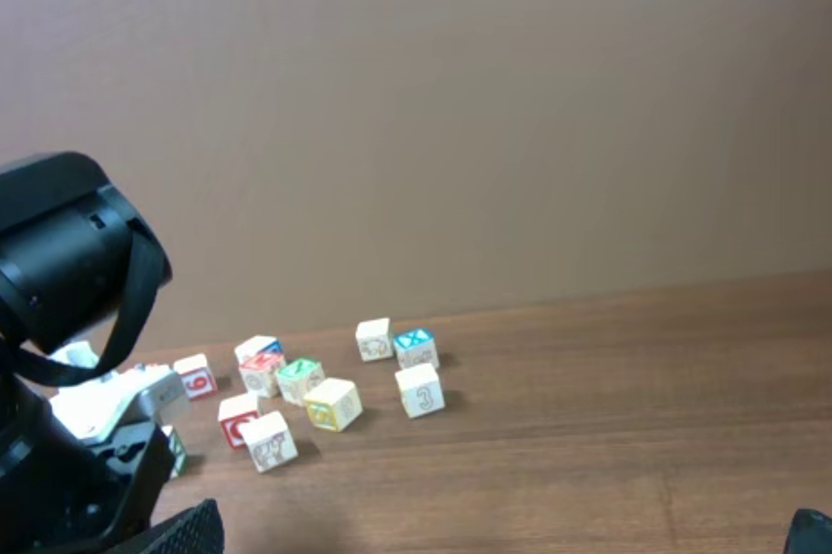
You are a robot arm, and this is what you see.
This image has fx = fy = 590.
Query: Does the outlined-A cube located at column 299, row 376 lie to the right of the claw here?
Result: No
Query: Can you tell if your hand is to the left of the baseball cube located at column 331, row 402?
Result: No
